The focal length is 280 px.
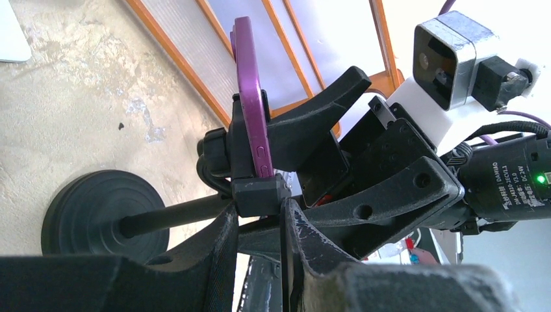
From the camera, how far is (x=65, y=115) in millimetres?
243

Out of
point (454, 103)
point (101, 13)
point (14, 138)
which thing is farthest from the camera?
point (101, 13)

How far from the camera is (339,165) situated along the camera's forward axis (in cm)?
20.4

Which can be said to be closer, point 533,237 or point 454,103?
point 454,103

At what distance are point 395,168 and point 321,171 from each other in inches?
2.36

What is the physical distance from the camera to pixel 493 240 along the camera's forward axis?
2.837 m

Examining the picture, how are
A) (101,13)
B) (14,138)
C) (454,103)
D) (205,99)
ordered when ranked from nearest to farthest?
(454,103), (14,138), (101,13), (205,99)

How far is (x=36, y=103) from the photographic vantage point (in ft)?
0.738

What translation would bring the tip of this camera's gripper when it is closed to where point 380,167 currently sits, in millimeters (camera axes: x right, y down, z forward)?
(72, -19, 30)

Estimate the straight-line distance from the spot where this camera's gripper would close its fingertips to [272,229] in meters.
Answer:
0.014

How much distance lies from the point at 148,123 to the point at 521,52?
1.105ft

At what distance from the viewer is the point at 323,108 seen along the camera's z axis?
0.203 meters

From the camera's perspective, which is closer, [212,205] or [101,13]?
[212,205]

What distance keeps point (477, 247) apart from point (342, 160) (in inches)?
136.45

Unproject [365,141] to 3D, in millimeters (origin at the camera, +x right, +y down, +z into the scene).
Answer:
(64, -13, 207)

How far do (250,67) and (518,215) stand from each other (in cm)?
20.3

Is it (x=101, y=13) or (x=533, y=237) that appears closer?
(x=101, y=13)

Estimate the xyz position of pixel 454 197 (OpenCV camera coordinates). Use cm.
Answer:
(8.6, 1.9, 13.6)

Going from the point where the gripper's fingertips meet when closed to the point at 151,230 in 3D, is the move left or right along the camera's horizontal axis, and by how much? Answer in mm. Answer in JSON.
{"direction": "left", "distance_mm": 102}

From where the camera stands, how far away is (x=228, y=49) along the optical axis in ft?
1.804

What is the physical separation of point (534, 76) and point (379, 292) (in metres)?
0.163

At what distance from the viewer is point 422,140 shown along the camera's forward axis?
0.162 meters

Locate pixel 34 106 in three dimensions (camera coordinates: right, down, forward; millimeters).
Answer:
(-198, -42, 224)

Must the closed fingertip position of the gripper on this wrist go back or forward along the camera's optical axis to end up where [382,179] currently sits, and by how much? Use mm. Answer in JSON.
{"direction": "forward", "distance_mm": 27}

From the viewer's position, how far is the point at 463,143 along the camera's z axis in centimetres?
20.1

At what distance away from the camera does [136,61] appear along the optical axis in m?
0.337

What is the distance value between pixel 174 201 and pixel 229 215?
0.242 meters
